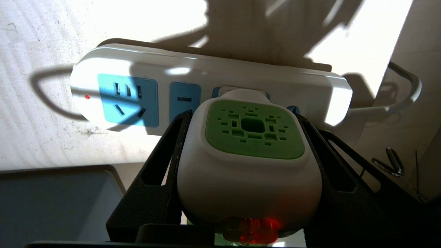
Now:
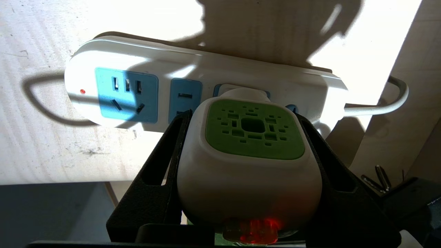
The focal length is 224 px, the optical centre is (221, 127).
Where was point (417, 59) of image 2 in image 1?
[431, 39]
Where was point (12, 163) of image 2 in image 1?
[12, 146]
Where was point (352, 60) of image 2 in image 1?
[358, 21]
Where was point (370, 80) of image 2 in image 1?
[378, 42]
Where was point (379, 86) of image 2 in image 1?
[389, 50]
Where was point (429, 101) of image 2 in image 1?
out of view
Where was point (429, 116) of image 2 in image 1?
out of view
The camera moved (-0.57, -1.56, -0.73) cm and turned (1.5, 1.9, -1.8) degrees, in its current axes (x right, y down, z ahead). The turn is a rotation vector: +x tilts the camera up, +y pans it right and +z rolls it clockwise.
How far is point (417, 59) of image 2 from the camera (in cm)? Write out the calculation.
Match in image 1: (431, 39)
Lens distortion: small
With the camera's turn undone = (431, 39) rotated by (-1.5, -1.9, 1.8) degrees = (418, 54)
Parallax in y = 54 - 59 = -5 px, too small to triangulate
Depth ≈ 93.8 cm
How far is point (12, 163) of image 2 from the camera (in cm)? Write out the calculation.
Match in image 1: (12, 146)
Lens distortion: small
With the camera's turn undone = (12, 146) rotated by (-1.5, -1.9, 1.8) degrees = (-3, 146)
Parallax in y = 146 - 163 = -17 px
Pixels from centre = 146 - 127 = 19 px
Depth = (focal length × move down - pixels from centre × move ahead) / parallax = (224 × (-1.56) - 19 × (-0.73)) / (-17) = (-349.44 - (-13.87)) / (-17) = -335.57 / (-17) = 19.7 cm
